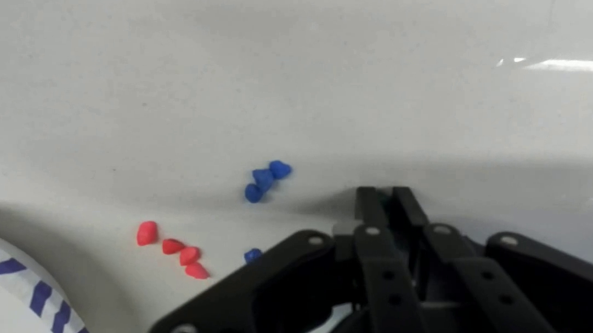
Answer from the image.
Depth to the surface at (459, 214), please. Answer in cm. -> 17.2 cm, roughly.
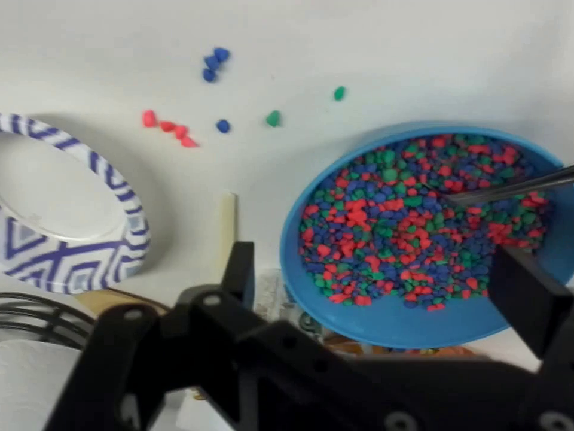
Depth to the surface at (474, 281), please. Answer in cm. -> 30.7 cm, roughly.
